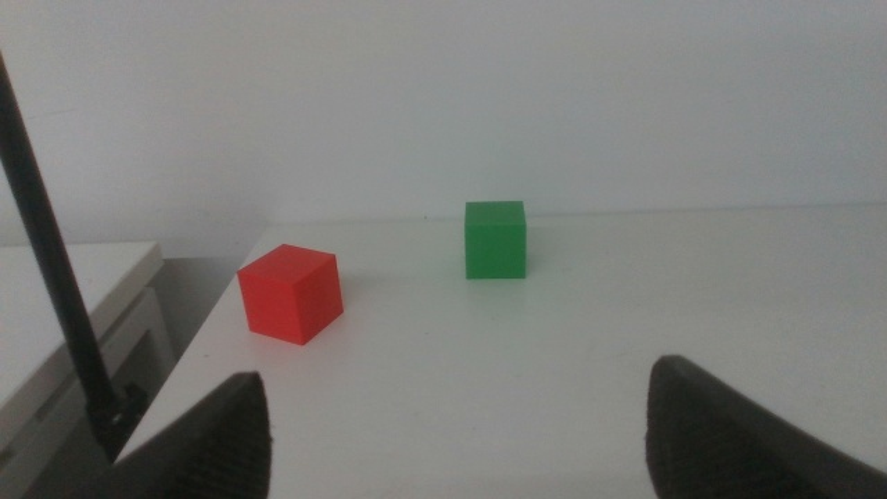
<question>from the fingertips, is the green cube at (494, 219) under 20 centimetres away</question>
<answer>No.</answer>
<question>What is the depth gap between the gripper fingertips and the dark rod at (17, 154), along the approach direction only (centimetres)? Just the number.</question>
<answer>30.4</answer>
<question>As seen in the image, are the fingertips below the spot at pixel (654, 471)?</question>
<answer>No.</answer>
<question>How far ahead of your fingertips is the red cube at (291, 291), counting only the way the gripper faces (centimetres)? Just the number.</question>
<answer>30.4</answer>
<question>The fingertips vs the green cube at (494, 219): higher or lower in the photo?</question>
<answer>Lower.</answer>
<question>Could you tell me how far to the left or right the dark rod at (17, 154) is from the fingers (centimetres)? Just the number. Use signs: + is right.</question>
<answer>-27.8</answer>
